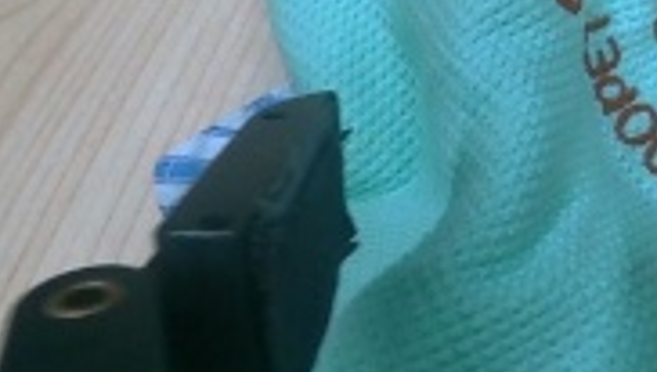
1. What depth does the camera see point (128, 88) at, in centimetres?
~19.7 centimetres.
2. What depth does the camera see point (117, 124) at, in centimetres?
~19.5 centimetres.
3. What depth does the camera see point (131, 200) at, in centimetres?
~18.8 centimetres.
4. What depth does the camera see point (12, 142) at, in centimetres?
~20.1 centimetres.
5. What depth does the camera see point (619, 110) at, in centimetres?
~14.1 centimetres.
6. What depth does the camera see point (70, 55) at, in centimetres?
~20.5 centimetres.
